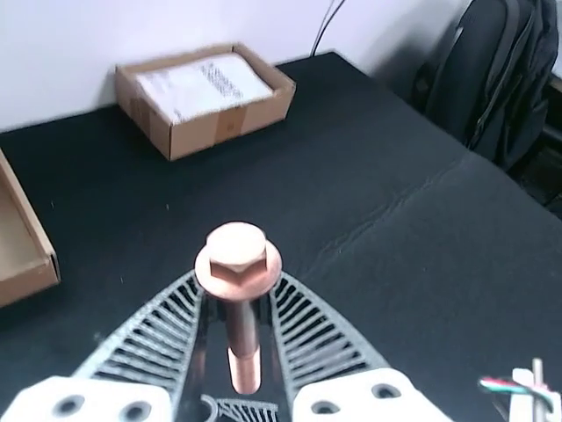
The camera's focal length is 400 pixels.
### Please report the distance between the lens and the surface at x=119, y=298.
It's roughly 369 mm from the lens.

### how much behind the surface at x=348, y=350 is the surface at x=191, y=39
536 mm, approximately.

### Tell me the distance between the camera and the surface at x=22, y=179.
It's about 469 mm away.

### For this image, determine the depth of the surface at x=383, y=393.
It's roughly 80 mm from the lens.

### Depth check: which is nearer the camera, the surface at x=141, y=68 or the surface at x=78, y=324?
Pretty sure it's the surface at x=78, y=324.

